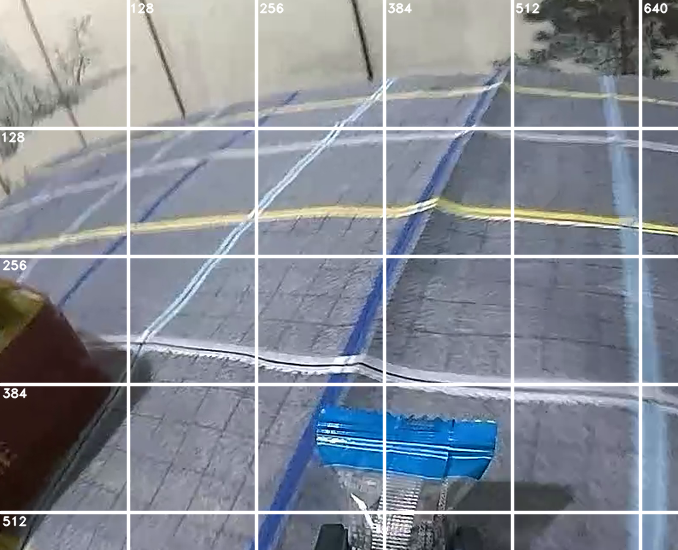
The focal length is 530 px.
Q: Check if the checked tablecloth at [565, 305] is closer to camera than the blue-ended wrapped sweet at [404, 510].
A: no
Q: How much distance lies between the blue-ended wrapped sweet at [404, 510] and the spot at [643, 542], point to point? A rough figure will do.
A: 66 millimetres
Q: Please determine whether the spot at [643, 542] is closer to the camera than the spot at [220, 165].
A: yes
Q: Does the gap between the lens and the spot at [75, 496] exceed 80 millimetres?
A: yes
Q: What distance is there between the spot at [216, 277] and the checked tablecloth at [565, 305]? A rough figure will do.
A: 167 millimetres
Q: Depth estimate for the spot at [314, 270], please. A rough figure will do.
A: 243 millimetres
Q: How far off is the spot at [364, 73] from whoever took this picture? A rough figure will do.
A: 1051 millimetres
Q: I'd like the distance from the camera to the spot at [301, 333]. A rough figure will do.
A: 208 millimetres
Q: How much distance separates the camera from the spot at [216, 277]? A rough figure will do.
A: 264 millimetres
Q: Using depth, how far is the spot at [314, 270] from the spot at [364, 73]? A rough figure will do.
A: 915 millimetres
